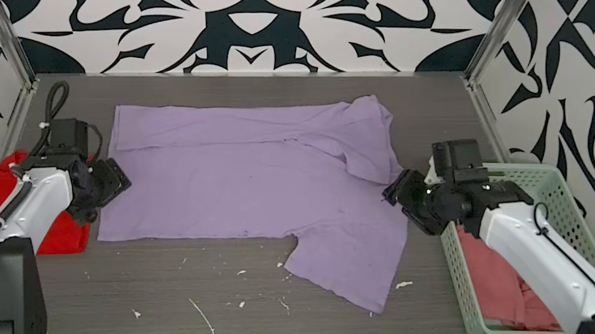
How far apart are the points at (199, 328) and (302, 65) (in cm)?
72.0
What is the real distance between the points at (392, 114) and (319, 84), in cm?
21.8
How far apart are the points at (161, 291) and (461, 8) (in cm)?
93.7
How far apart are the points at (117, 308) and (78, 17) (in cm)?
68.1
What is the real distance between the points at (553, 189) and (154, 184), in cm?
82.9
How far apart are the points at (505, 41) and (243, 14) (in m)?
0.646
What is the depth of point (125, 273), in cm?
90.3
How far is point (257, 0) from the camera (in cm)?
111.6
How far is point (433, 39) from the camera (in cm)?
119.7
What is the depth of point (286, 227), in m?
0.948
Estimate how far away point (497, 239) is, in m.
0.575
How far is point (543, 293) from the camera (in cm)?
50.7
